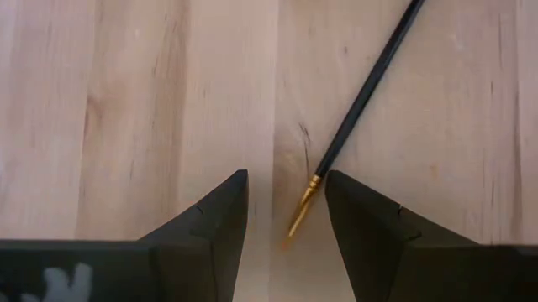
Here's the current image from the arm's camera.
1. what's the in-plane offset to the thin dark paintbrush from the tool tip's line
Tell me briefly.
Shift 1.7 inches right and 2.6 inches up.
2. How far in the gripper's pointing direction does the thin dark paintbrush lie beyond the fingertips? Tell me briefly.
Close to 0.8 inches.
